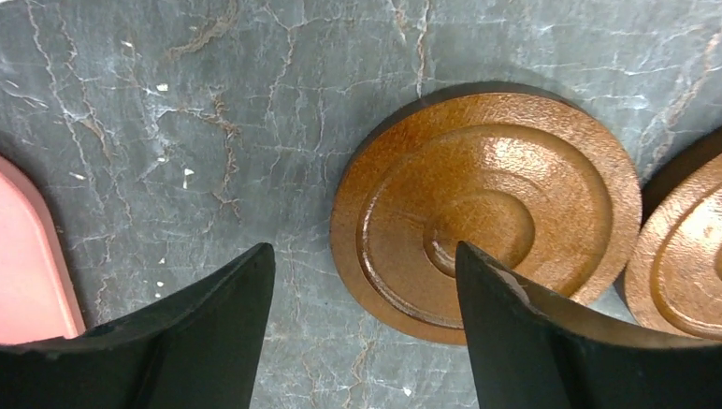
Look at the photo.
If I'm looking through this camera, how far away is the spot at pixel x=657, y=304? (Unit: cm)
About 15.9 cm.
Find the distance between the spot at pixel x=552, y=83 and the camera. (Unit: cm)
Estimated at 12.8 cm.
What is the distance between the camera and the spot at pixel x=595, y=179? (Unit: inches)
Looks like 5.2 in.
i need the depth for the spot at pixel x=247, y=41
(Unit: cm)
About 12.7 cm from the camera.
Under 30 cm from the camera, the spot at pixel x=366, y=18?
Yes.
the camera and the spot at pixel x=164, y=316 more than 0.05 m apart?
Yes.
